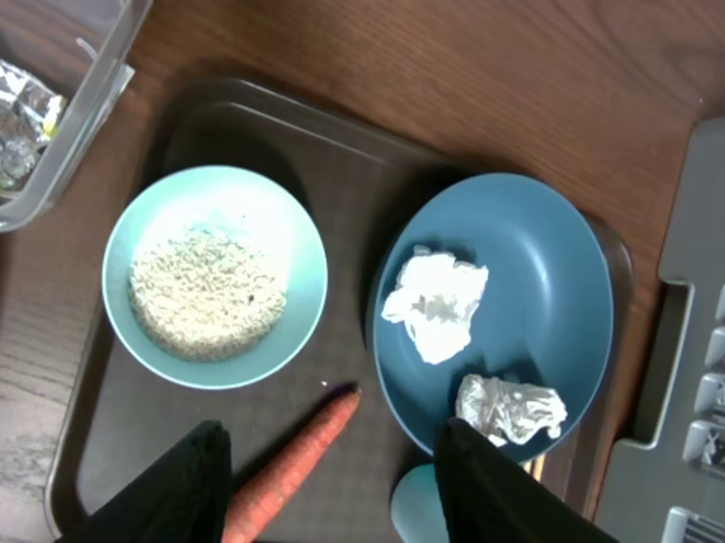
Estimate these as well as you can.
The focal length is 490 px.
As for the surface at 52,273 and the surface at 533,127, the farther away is the surface at 533,127.
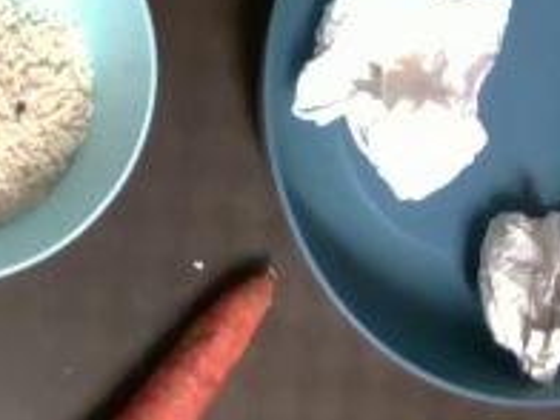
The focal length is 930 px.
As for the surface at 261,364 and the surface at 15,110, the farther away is the surface at 261,364.
